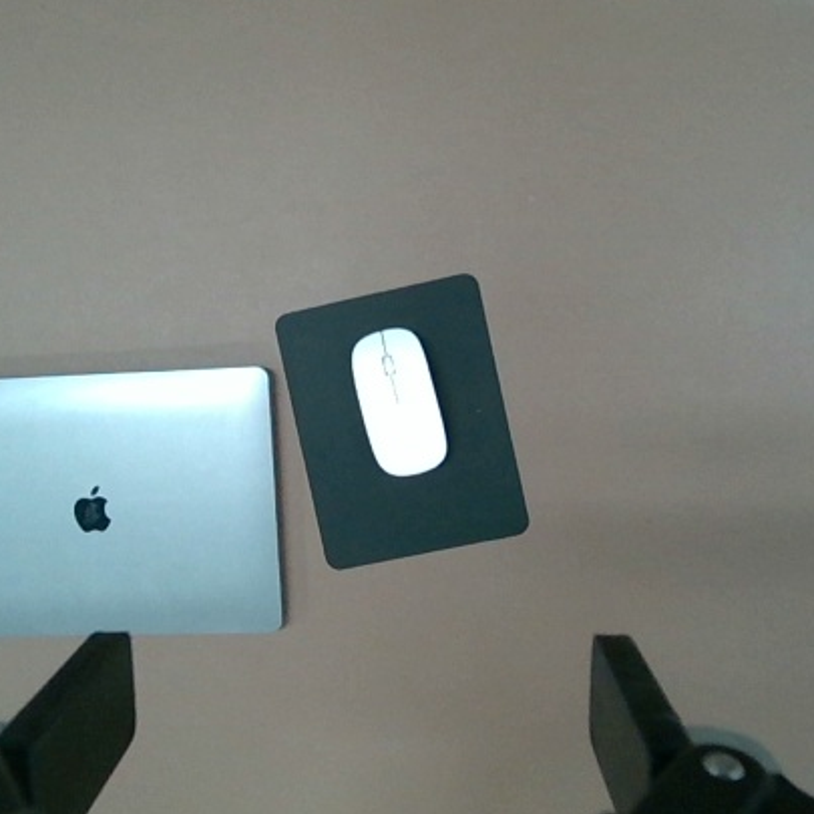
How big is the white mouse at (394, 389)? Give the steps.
Real size ≈ 11.4 cm
Endpoints: (380, 330), (415, 473)
Apparent size = √((415 - 380)² + (473 - 330)²) = 147 px
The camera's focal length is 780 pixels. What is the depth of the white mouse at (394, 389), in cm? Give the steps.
Depth = focal length · real size / apparent size = 780 · 11.4 / 147 = 60.5 cm
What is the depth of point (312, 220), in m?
0.619
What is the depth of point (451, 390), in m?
0.615
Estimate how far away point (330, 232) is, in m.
0.618
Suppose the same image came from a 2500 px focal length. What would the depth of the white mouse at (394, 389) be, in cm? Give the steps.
Depth = focal length · real size / apparent size = 2500 · 11.4 / 147 = 193.9 cm
